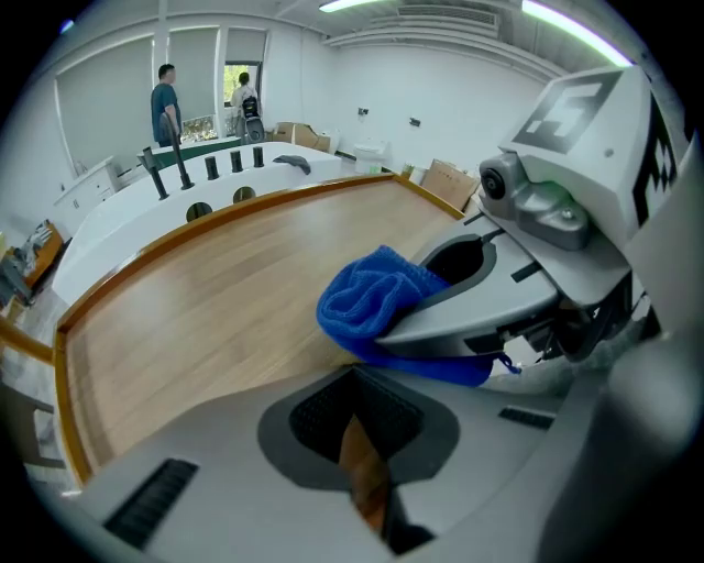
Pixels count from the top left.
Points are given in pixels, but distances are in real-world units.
range the point at (x=275, y=228) to the point at (x=440, y=211)	32.3 centimetres
farther one between the point at (x=275, y=228) and the point at (x=440, y=211)	the point at (x=440, y=211)
straight-line distance the point at (x=436, y=346) to the point at (x=221, y=291)	17.0 centimetres
depth reading for the point at (x=436, y=346)	9.6 centimetres
3D dist the point at (x=395, y=218) to the point at (x=243, y=211)	21.5 centimetres
further back: the point at (x=395, y=218) or the point at (x=229, y=290)	the point at (x=395, y=218)
